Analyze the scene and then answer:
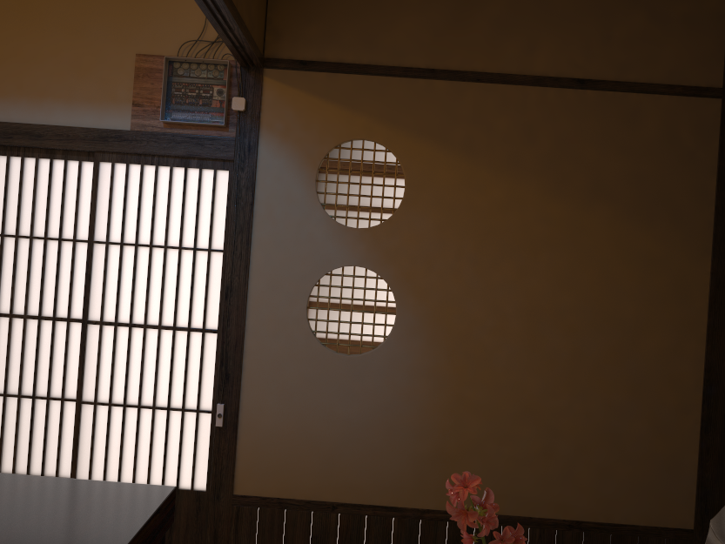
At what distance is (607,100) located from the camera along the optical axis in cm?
358

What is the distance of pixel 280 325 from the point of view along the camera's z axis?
3.62 m

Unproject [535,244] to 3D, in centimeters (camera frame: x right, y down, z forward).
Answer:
(81, -13, 360)

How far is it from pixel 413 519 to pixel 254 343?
1.10 metres

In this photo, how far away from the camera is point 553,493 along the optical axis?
3.63m

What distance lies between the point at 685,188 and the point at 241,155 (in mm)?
2074

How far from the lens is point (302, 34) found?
11.8ft

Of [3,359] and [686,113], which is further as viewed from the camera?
[3,359]

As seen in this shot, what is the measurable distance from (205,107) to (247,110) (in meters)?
0.20

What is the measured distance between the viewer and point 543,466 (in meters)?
3.62

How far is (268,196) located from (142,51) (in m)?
0.91

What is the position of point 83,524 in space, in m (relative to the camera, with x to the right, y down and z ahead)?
(-0.62, 0.56, 1.72)

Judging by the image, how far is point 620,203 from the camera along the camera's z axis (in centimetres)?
359

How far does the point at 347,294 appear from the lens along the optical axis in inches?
568

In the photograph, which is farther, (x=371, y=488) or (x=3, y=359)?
(x=3, y=359)

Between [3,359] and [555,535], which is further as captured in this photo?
[3,359]

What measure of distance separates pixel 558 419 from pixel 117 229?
345 centimetres

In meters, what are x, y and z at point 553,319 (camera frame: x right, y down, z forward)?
(0.89, 0.22, 3.61)

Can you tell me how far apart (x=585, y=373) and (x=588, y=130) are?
1.13 meters

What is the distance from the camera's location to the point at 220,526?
12.0 ft

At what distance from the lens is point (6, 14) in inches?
142
